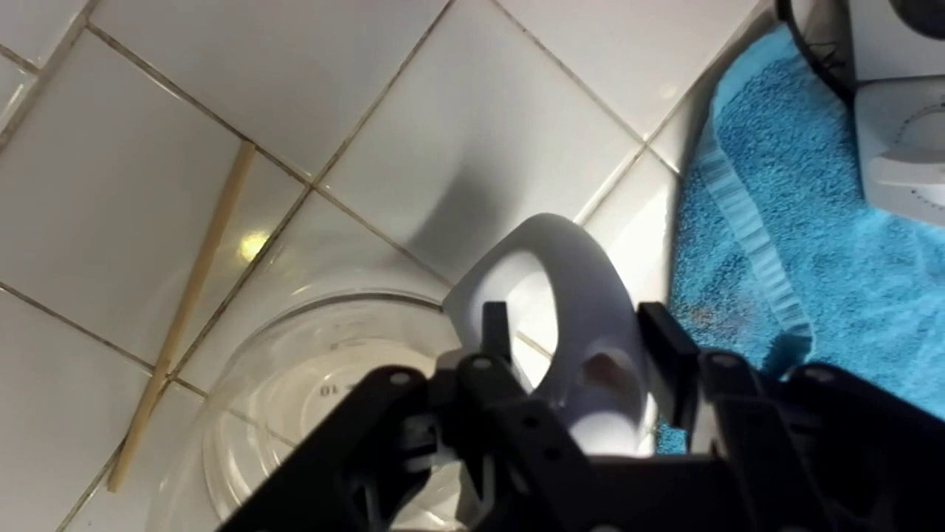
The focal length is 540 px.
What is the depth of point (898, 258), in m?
0.298
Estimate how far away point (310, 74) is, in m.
0.229
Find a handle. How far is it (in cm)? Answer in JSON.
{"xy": [592, 386], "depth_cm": 15.0}
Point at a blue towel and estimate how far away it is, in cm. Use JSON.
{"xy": [808, 272], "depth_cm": 29.3}
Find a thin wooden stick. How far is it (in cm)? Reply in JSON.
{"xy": [247, 150], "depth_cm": 23.3}
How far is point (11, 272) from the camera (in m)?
0.229
